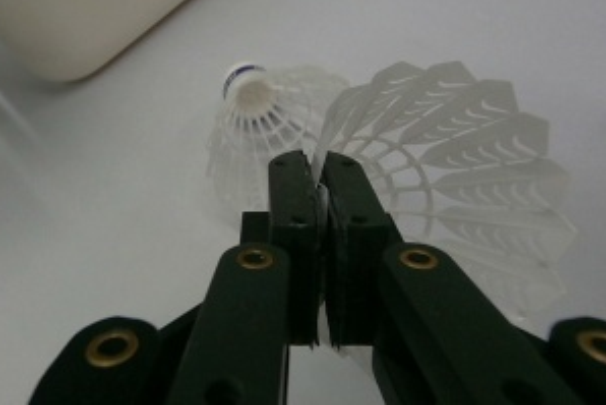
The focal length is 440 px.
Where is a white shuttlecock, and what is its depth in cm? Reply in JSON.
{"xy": [440, 137], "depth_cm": 14.9}
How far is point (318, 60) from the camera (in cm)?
23.3
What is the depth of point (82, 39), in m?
0.255
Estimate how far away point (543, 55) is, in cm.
19.4
